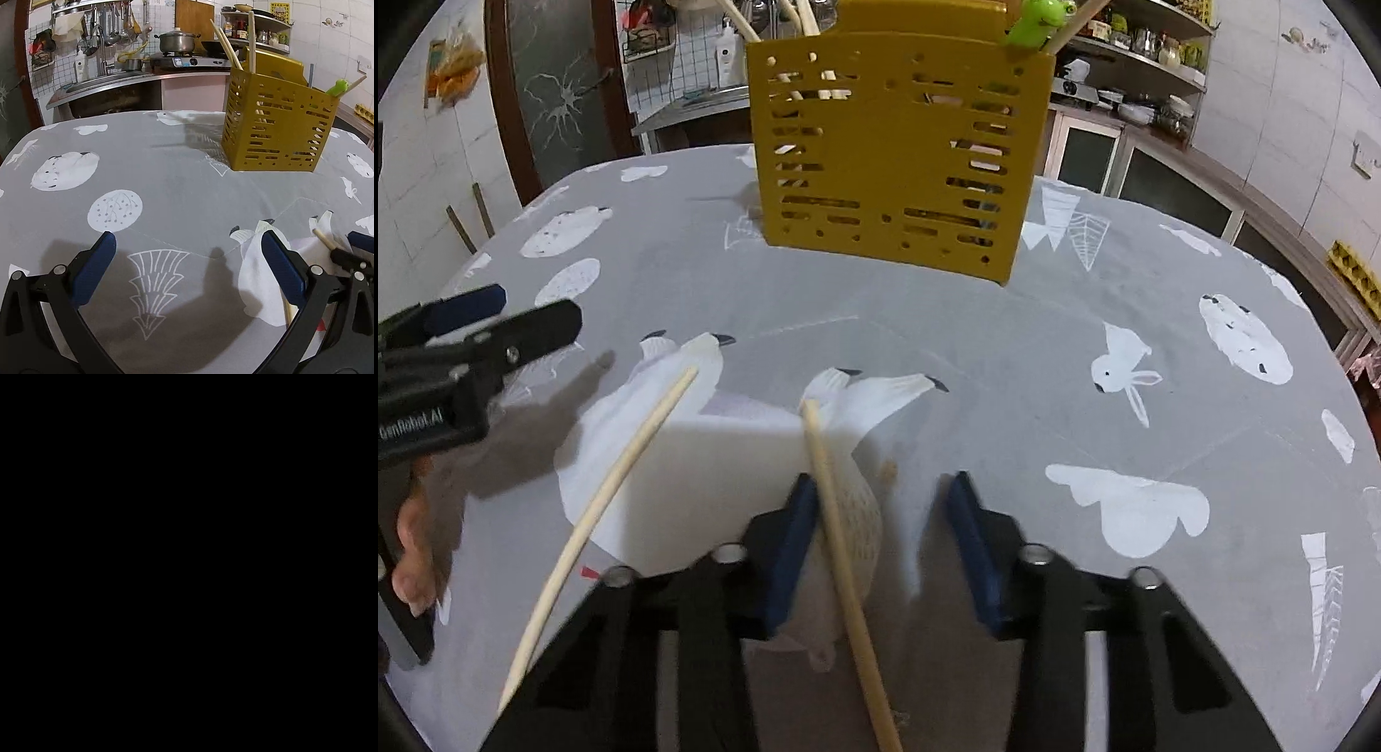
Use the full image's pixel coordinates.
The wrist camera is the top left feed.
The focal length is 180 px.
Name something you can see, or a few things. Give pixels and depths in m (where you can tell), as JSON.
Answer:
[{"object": "yellow slotted utensil holder", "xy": [277, 121], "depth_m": 0.186}, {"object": "pot", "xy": [177, 43], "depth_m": 0.884}, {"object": "grey patterned tablecloth", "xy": [175, 189], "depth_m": 0.203}, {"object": "sink", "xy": [107, 80]}]

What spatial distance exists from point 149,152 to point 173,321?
21.8 cm

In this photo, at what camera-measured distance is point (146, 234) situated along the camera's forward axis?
6.29 inches

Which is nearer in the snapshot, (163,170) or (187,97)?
(163,170)

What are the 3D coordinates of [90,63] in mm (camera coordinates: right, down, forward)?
(-715, -905, 925)

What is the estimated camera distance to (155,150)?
25.8 cm

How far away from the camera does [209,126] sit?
0.316 meters

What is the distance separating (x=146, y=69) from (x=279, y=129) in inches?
48.50

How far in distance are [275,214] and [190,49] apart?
123.9cm

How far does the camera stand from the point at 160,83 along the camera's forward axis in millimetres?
857

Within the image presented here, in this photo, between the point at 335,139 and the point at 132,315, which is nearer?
the point at 132,315

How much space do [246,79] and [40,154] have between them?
35.7 cm

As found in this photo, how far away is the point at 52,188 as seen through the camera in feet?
0.631

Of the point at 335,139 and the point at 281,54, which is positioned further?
the point at 281,54

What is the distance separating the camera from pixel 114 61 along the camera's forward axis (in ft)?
3.259

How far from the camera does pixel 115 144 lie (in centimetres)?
27.0

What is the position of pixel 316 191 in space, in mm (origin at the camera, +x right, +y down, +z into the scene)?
(187, 7, 208)

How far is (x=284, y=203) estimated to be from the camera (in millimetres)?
192
